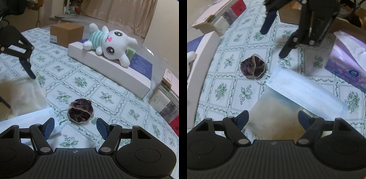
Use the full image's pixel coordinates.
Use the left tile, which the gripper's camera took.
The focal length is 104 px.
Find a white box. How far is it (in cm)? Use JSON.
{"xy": [110, 66], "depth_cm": 33.2}
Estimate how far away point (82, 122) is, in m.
0.242
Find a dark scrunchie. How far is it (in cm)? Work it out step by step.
Pixel: (81, 111)
Endpoints: (79, 123), (82, 98)
Size in pixels = √((82 − 79)² + (123 − 98)²) = 25 px
True size ≈ 6.0 cm
Depth = focal length × true size ÷ size in pixels = 104 × 6.0 ÷ 25 = 25.0 cm
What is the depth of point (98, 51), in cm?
34.1
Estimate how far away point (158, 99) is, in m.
0.275
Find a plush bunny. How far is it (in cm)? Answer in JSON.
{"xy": [111, 44], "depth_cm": 29.8}
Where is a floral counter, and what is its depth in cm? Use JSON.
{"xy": [103, 96], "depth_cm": 30.2}
